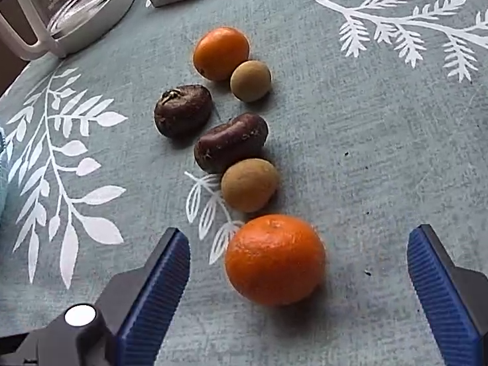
> Using a heat-style depth colormap where near is light and far is dark, would the smaller orange located at x=221, y=53 or the tan round fruit located at x=250, y=184 be the lighter patch? Answer the smaller orange located at x=221, y=53 or the tan round fruit located at x=250, y=184.
the tan round fruit
> Suppose the smaller orange located at x=221, y=53 and the tan round fruit located at x=250, y=184 were shifted, keeping their distances from the camera, so it looked straight through both. Which would be in front, the tan round fruit located at x=250, y=184 or the smaller orange located at x=221, y=53?
the tan round fruit
